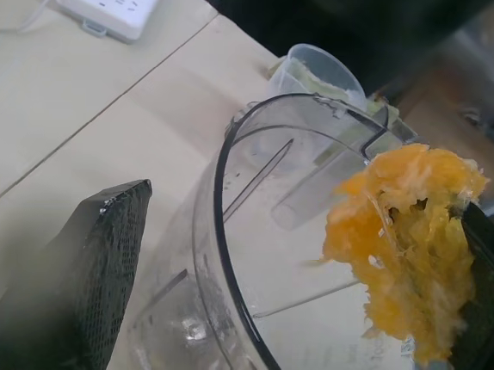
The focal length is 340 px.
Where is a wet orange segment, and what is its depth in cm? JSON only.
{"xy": [409, 249], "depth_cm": 8.8}
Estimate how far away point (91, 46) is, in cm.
33.5
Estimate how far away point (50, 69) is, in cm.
29.5
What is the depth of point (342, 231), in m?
0.108
